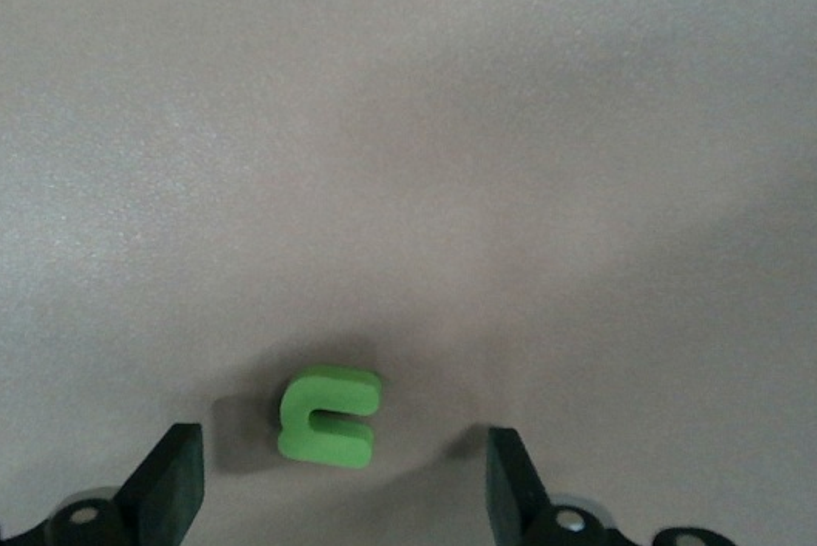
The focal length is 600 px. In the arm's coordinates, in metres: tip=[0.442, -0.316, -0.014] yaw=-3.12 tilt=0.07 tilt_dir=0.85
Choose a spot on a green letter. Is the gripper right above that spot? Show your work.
Green letter: at (328, 418)
Spot straight below the gripper: (344, 465)
Offset right in the image ≈ -0.003 m
Offset up in the image ≈ 0.018 m
Image right, in the arm's axes = (cos(yaw), sin(yaw)) = (cos(-3.12), sin(-3.12)) = (-1.000, -0.022)
Image up, in the arm's axes = (-sin(yaw), cos(yaw)) = (0.022, -1.000)
Move = offset right × image right + offset up × image up = -0.003 × (-1.000, -0.022) + 0.018 × (0.022, -1.000) = (0.003, -0.018) m
Target = tip + move = (0.442, -0.316) + (0.003, -0.018) = (0.445, -0.334) m
Distance to move = √(0.003² + (-0.018)²) = 0.018 m
Lined up (within 0.02 m)? 0.018 < 0.02, so yes
